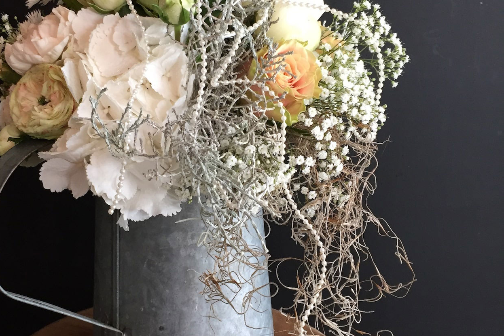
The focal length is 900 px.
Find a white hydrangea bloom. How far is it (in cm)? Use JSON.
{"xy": [112, 91], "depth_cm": 69.1}
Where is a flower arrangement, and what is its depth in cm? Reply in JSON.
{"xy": [193, 96], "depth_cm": 70.6}
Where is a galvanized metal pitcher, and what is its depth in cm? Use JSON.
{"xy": [157, 320], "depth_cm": 78.0}
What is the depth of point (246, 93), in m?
0.714
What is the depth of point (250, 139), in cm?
71.3
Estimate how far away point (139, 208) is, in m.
0.709
